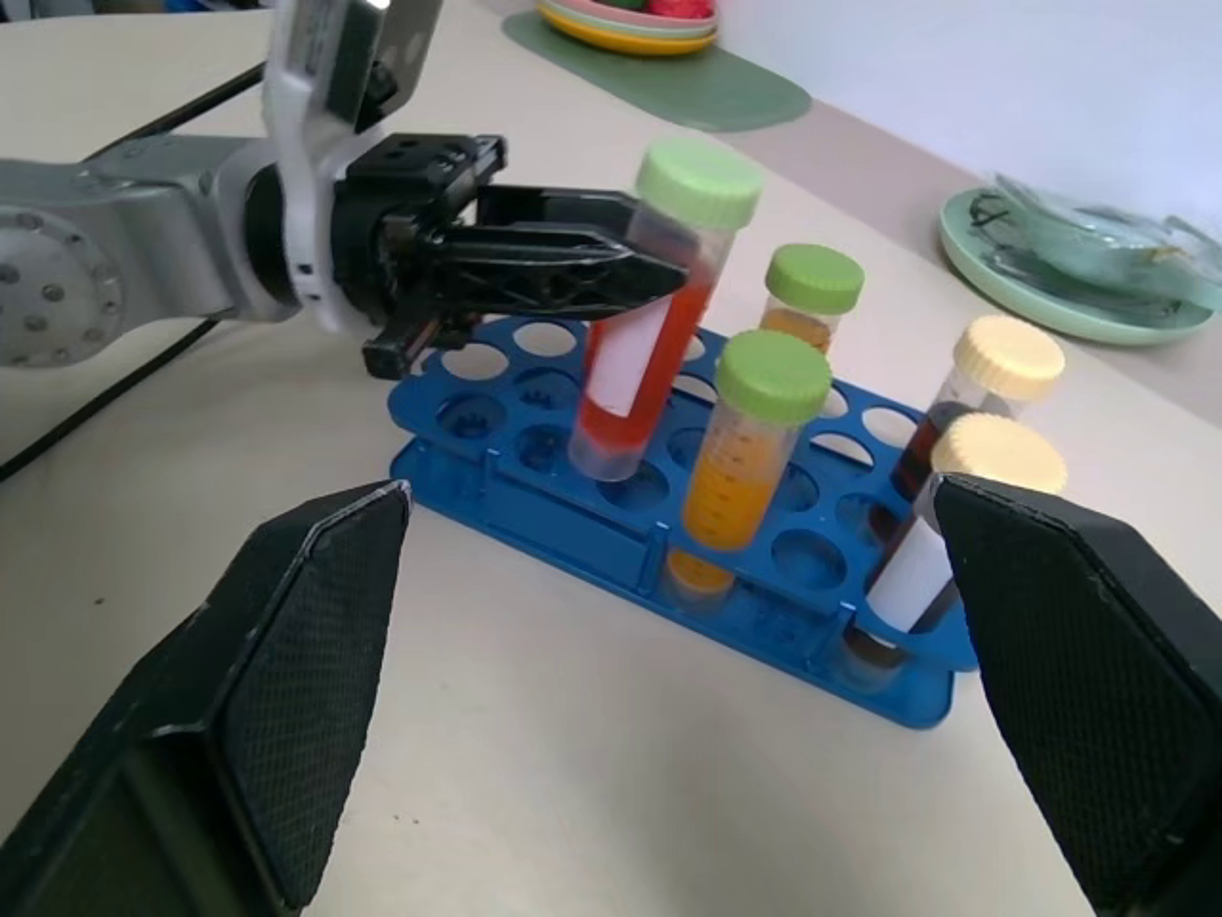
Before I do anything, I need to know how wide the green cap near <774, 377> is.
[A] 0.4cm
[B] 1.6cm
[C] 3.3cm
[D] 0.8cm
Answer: [C] 3.3cm
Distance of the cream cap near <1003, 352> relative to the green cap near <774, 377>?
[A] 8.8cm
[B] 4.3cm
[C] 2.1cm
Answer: [A] 8.8cm
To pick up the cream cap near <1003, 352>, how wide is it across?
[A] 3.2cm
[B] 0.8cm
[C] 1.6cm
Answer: [A] 3.2cm
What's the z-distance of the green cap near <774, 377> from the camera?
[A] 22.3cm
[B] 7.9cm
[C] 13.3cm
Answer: [A] 22.3cm
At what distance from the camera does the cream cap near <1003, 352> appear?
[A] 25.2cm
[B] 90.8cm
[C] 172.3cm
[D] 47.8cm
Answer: [A] 25.2cm
